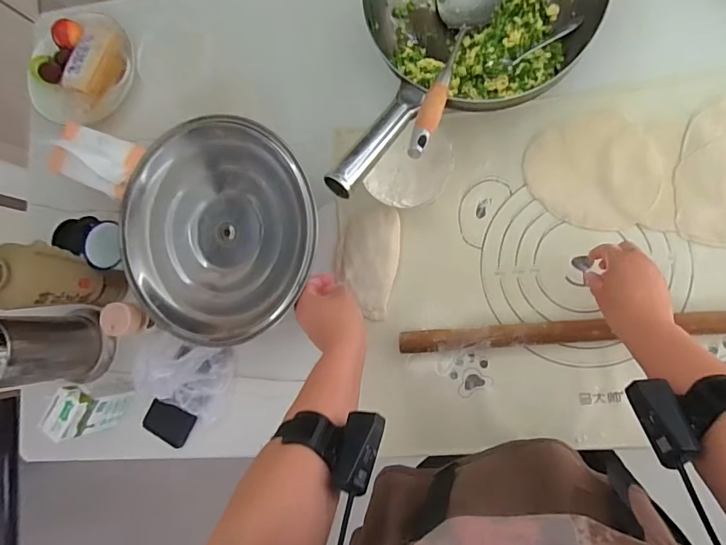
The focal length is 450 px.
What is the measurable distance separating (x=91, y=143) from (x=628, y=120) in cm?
77.5

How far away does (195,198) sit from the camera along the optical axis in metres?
0.662

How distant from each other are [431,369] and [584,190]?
0.336 m

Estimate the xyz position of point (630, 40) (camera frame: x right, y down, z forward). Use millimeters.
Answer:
(379, -328, 607)

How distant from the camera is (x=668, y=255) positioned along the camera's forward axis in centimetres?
58.1

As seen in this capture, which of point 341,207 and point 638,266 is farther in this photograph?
point 341,207

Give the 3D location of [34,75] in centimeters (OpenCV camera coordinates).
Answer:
(-51.8, -31.3, 77.8)

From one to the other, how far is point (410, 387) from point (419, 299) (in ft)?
0.415

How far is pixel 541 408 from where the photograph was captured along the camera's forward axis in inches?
23.53

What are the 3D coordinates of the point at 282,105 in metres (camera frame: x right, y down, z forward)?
(-0.126, -0.267, 0.741)

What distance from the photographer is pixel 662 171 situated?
58.8 centimetres

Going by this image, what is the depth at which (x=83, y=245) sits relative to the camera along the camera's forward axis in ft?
2.415

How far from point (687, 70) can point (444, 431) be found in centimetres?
61.2

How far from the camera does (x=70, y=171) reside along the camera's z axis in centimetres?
71.0

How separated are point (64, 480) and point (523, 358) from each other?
160.1 centimetres

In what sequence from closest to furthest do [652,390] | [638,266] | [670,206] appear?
[652,390] → [638,266] → [670,206]

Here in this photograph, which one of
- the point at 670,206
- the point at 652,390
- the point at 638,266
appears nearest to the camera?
the point at 652,390

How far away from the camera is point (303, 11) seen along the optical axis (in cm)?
69.0

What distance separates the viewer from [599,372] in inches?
23.23

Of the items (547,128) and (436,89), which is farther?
(547,128)

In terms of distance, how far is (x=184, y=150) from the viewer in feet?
2.005

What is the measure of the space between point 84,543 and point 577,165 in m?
1.909

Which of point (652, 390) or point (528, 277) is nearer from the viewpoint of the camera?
point (652, 390)
